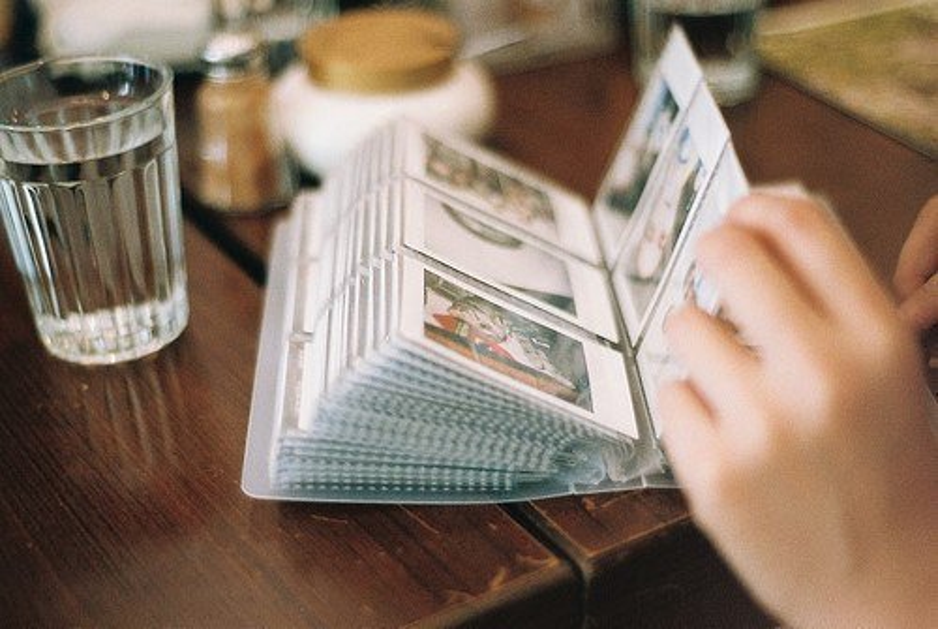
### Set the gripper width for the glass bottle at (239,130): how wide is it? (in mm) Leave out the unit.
39

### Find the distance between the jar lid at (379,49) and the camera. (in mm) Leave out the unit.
951

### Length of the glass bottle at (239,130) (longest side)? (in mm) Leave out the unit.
94

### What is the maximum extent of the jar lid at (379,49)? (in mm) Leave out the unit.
81

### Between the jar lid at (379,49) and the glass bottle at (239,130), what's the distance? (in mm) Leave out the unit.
84

